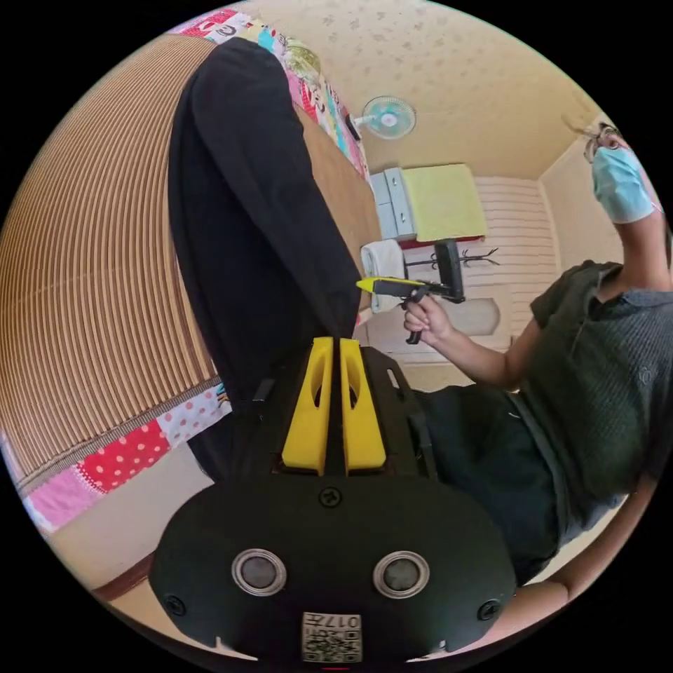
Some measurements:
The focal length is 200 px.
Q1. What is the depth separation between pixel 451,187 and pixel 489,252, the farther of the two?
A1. 0.27 meters

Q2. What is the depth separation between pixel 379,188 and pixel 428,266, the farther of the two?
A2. 0.34 meters

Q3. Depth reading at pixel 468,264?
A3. 2.07 meters

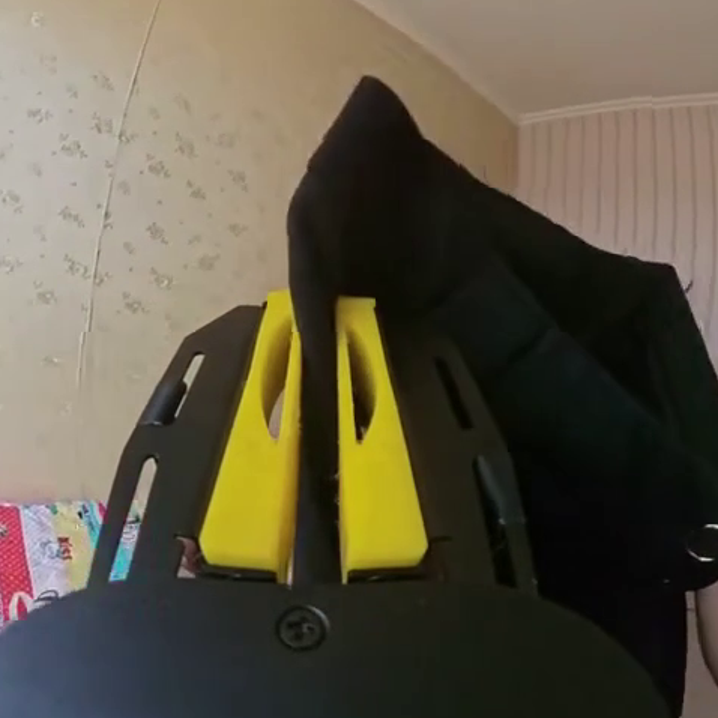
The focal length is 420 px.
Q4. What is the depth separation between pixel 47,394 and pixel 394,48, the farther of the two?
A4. 0.70 meters

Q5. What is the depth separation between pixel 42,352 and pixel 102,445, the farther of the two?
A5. 0.20 meters

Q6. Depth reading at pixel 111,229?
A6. 1.15 meters

